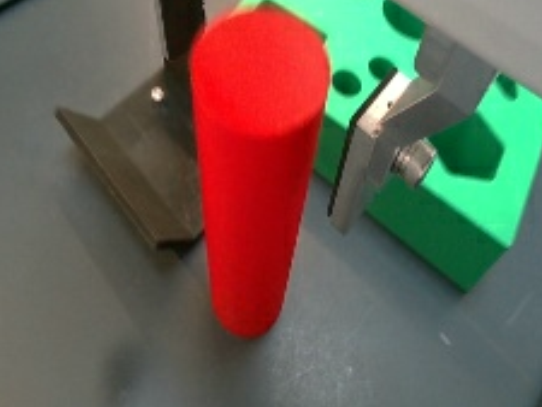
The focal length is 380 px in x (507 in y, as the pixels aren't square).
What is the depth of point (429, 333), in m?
0.24
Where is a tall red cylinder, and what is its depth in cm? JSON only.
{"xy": [258, 78], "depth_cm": 13.0}
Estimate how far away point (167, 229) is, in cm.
24.8
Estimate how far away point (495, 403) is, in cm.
22.5
